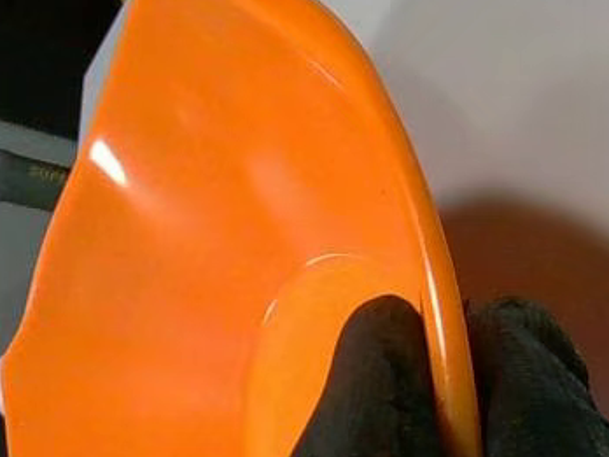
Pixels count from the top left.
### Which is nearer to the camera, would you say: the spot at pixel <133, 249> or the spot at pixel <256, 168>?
spot at pixel <256, 168>

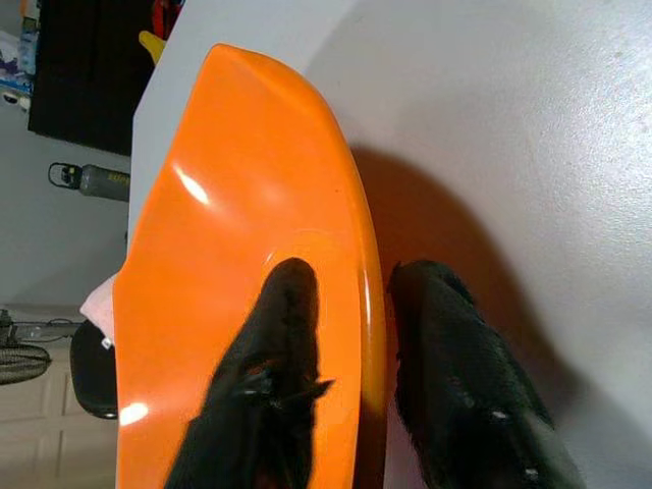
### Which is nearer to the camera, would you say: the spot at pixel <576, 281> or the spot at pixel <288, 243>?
spot at pixel <576, 281>

